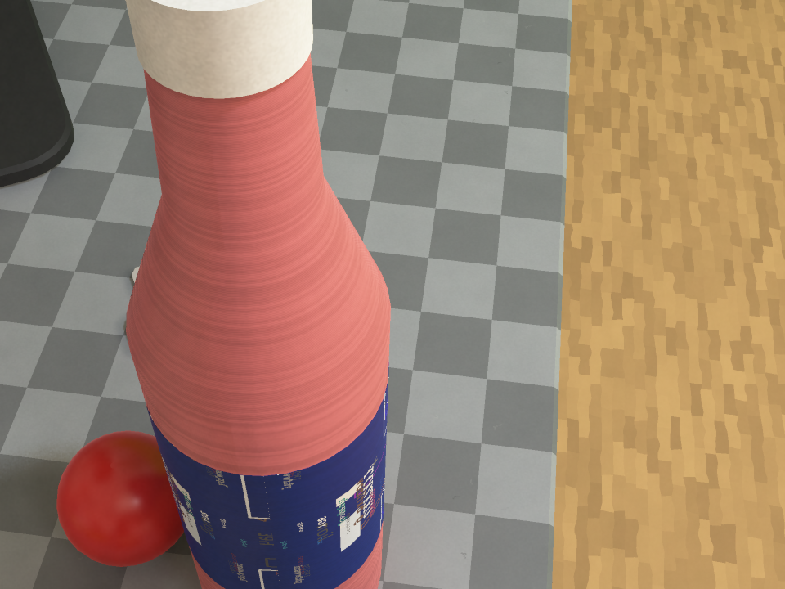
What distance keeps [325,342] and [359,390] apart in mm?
19

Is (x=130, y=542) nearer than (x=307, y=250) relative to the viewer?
No

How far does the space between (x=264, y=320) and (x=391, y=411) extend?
183 mm

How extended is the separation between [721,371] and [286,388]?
3.290 feet

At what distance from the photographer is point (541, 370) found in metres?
0.396

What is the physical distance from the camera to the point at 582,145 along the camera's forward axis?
1357 mm

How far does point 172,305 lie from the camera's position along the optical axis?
0.688 feet

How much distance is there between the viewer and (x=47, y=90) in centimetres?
47.3

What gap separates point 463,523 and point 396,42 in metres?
0.259

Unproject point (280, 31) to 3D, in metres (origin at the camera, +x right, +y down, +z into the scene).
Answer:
(-0.018, -0.041, 0.164)

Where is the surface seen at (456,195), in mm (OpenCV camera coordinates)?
(28, -43, 452)

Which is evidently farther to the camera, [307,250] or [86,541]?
[86,541]

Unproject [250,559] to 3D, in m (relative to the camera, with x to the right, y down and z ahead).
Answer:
(-0.037, 0.070, 0.274)

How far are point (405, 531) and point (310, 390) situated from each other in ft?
0.491

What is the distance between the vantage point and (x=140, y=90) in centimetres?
48.9

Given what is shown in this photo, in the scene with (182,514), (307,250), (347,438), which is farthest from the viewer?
(182,514)

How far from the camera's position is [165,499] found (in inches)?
12.66

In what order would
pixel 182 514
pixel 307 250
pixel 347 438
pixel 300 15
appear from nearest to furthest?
pixel 300 15 → pixel 307 250 → pixel 347 438 → pixel 182 514

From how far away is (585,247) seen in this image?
49.14 inches

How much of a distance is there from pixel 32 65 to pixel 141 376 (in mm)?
305

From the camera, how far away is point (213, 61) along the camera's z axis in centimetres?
16.3

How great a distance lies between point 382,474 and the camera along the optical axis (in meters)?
0.283
